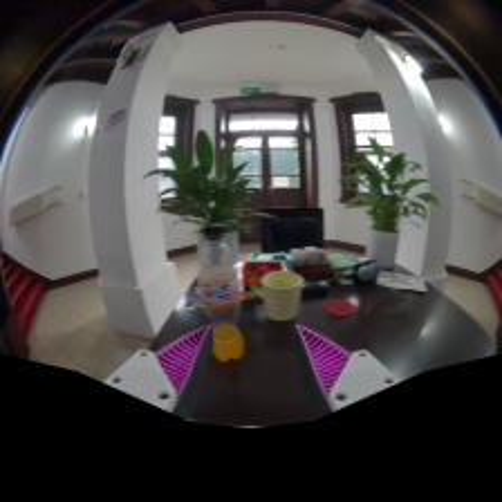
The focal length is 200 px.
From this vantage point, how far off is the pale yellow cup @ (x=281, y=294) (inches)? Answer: Approximately 16.3 inches
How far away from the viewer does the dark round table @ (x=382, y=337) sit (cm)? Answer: Approximately 35.2 centimetres
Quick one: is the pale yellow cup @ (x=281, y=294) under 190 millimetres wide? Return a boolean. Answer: True
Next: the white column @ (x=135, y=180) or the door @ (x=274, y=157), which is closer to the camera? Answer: The white column
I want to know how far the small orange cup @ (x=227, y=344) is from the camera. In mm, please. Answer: Approximately 326 millimetres
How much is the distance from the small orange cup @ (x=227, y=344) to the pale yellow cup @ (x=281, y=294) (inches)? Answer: Approximately 6.2 inches
